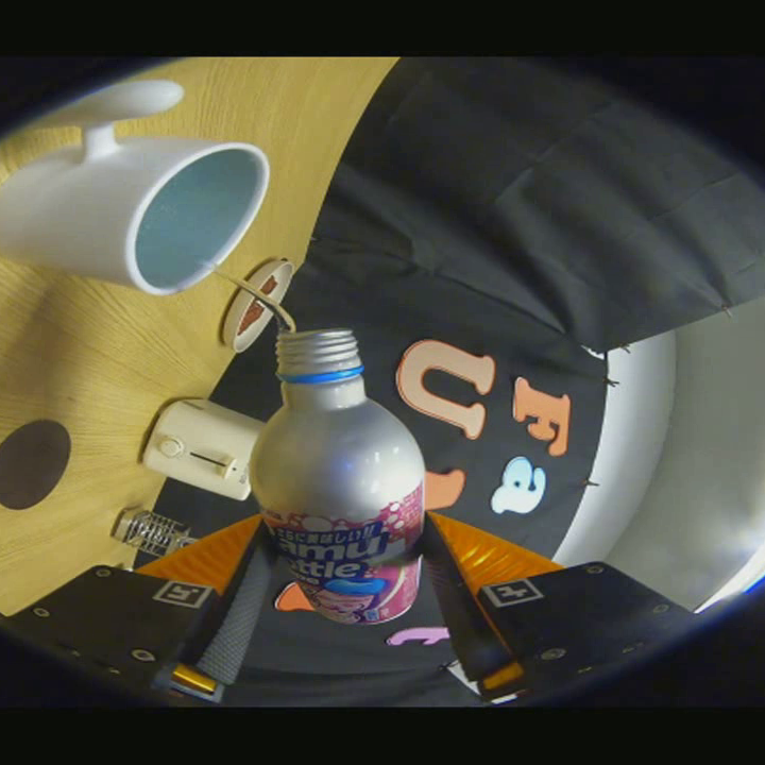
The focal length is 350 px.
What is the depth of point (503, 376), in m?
0.96
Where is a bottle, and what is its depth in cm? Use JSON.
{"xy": [337, 463], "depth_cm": 10.5}
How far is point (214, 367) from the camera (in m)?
0.63
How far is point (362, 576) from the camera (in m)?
0.12
